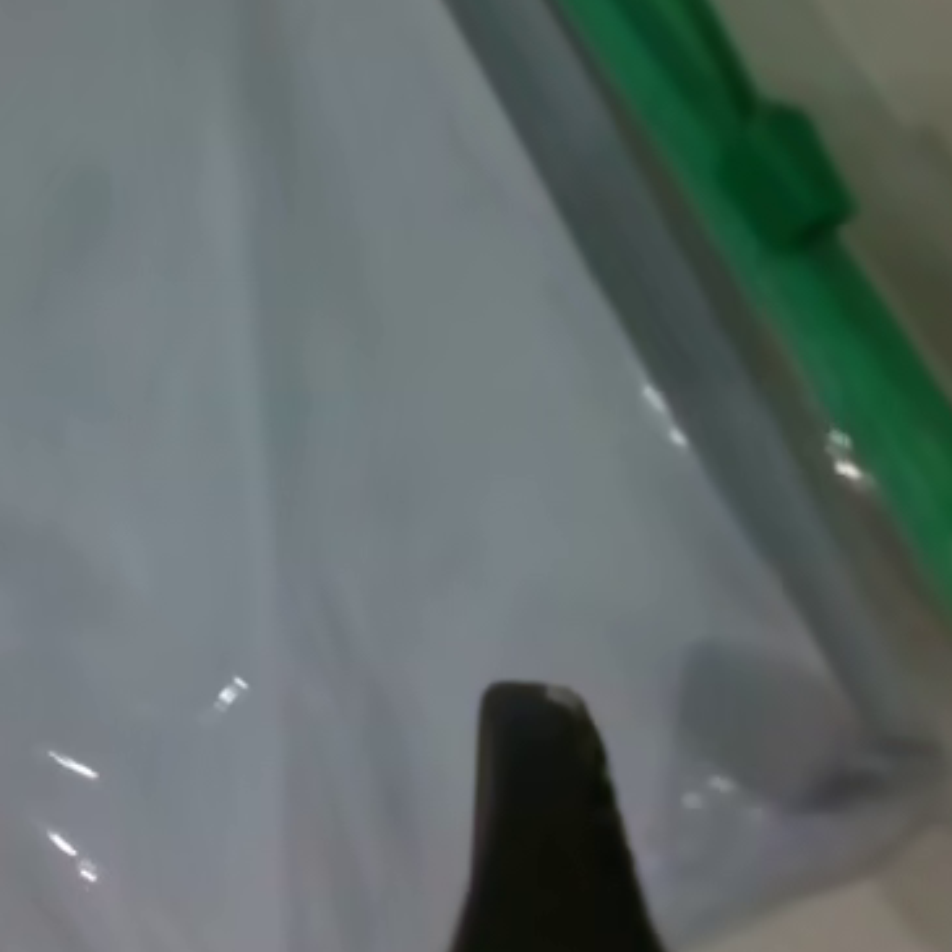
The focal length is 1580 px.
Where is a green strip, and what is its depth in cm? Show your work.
Position in the image: (744, 155)
Opposite edges: (738, 277), (848, 207)
Apparent span = sqrt((848 - 738)**2 + (277 - 207)**2) = 130 px
Physical span ~ 1.1 cm
Distance from the camera = focal length * physical span / apparent span = 1580 * 1.1 / 130 = 13.4 cm
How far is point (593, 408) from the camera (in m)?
0.171
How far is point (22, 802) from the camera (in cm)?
24.1
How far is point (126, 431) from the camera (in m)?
0.225
